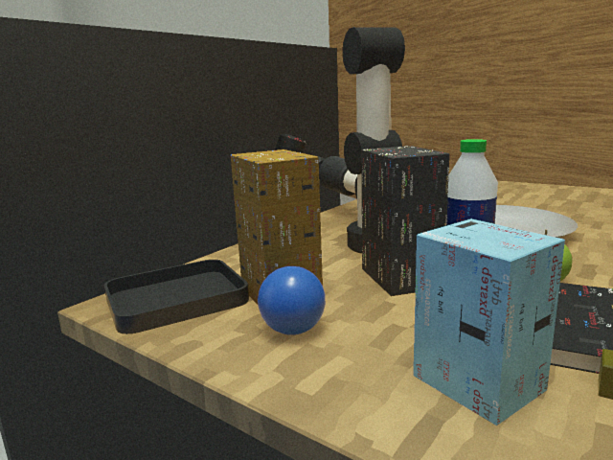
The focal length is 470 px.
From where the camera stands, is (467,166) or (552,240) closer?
(552,240)

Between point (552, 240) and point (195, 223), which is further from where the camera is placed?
point (195, 223)

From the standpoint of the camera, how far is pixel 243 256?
54.6cm

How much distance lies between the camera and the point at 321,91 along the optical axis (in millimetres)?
1338

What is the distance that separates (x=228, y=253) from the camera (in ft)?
2.331

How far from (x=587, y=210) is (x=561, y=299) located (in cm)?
48.3

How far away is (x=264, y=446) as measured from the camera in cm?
135.3

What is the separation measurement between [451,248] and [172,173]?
2.483 ft

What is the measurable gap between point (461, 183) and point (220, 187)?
65.0cm

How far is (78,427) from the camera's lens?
875mm

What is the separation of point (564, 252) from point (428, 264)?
26.8cm

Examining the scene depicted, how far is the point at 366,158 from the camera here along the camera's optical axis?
1.850ft

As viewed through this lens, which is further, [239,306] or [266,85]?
[266,85]

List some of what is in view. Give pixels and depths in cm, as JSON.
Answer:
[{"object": "box", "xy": [486, 314], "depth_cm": 31.3}, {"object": "tray", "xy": [173, 291], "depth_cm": 56.9}]

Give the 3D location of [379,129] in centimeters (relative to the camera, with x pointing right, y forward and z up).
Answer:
(10.1, 64.1, 13.8)

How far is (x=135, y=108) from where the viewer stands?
0.880 meters

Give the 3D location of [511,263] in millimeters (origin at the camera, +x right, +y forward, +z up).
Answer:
(129, 291, -21)

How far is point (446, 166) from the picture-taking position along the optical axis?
51.0cm
